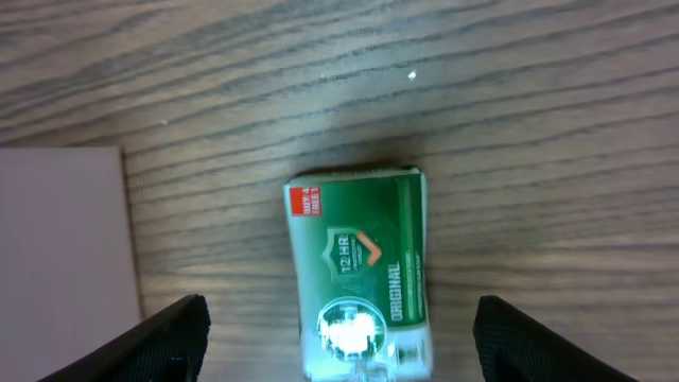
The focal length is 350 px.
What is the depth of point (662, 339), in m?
0.16
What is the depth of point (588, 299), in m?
0.16
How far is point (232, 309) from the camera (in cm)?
17.3
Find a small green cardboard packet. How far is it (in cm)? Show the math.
Position in the image: (357, 211)
Edge pixels: (298, 278), (423, 272)
Apparent size = √((423 − 298)² + (278 − 272)²) = 125 px
Physical size ≈ 4.9 cm
Distance = focal length × physical size ÷ apparent size = 350 × 4.9 ÷ 125 = 13.7 cm
